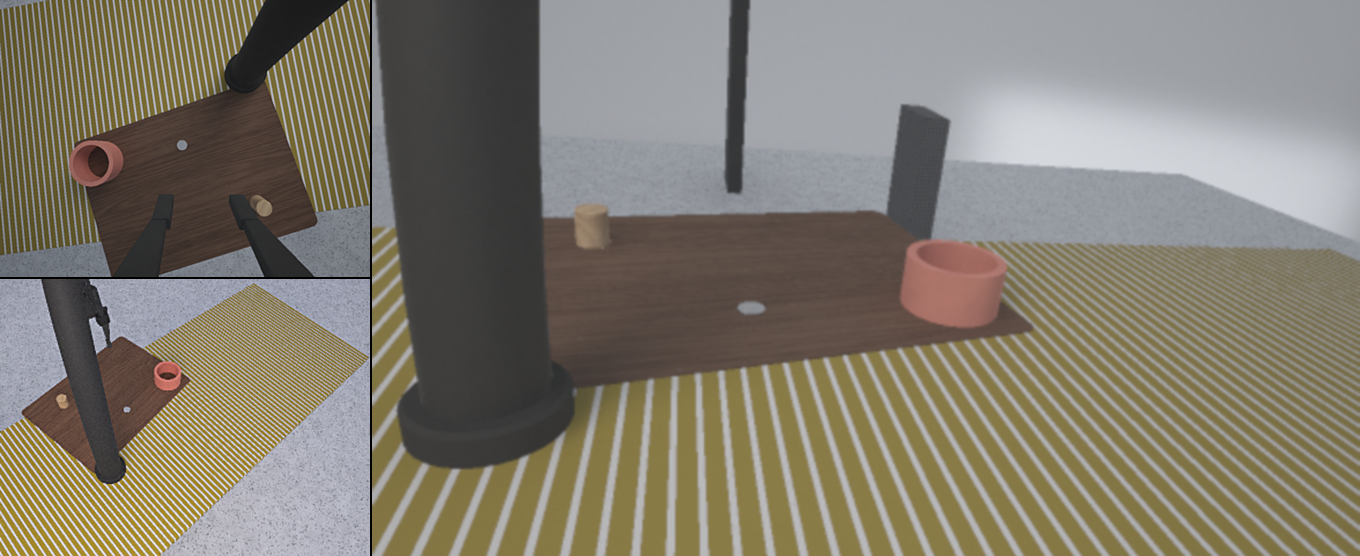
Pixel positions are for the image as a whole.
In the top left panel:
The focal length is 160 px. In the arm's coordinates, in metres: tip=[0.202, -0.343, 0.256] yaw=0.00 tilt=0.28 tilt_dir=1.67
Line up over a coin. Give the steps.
Coin: pixel (181, 145)
Spot straight below the gripper: (195, 163)
Error right in the picture ≈ -0.030 m
Error up in the picture ≈ 0.041 m
Picture right, in the arm's axes = (cos(yaw), sin(yaw)) = (cos(0.00), sin(0.00)) = (1.000, 0.000)
Picture up, in the arm's axes = (-sin(yaw), cos(yaw)) = (0.000, 1.000)
Move = error right · picture right + error up · picture up = -0.030 · (1.000, 0.000) + 0.041 · (0.000, 1.000) = (-0.030, 0.041) m
Goal = tip + move = (0.202, -0.343) + (-0.030, 0.041) = (0.172, -0.302) m
Distance to move = √((-0.030)² + 0.041²) = 0.051 m
Lined up already (within 0.02 m)? 0.051 ≥ 0.02, so no
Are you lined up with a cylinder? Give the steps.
Cylinder: pixel (261, 205)
Spot straight below the gripper: (195, 163)
Error right in the picture ≈ 0.130 m
Error up in the picture ≈ -0.080 m
Picture right, in the arm's axes = (cos(yaw), sin(yaw)) = (cos(0.00), sin(0.00)) = (1.000, 0.000)
Picture up, in the arm's axes = (-sin(yaw), cos(yaw)) = (0.000, 1.000)
Move = error right · picture right + error up · picture up = 0.130 · (1.000, 0.000) + (-0.080) · (0.000, 1.000) = (0.130, -0.080) m
Goal = tip + move = (0.202, -0.343) + (0.130, -0.080) = (0.332, -0.423) m
Distance to move = √(0.130² + (-0.080)²) = 0.153 m
Lined up (within 0.02 m)? 0.153 ≥ 0.02, so no
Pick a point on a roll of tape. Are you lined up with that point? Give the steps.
Roll of tape: pixel (82, 166)
Spot straight below the gripper: (195, 163)
Error right in the picture ≈ -0.250 m
Error up in the picture ≈ -0.004 m
Picture right, in the arm's axes = (cos(yaw), sin(yaw)) = (cos(0.00), sin(0.00)) = (1.000, 0.000)
Picture up, in the arm's axes = (-sin(yaw), cos(yaw)) = (0.000, 1.000)
Move = error right · picture right + error up · picture up = -0.250 · (1.000, 0.000) + (-0.004) · (0.000, 1.000) = (-0.250, -0.004) m
Goal = tip + move = (0.202, -0.343) + (-0.250, -0.004) = (-0.048, -0.347) m
Distance to move = √((-0.250)² + (-0.004)²) = 0.250 m
Lined up (within 0.02 m)? 0.250 ≥ 0.02, so no
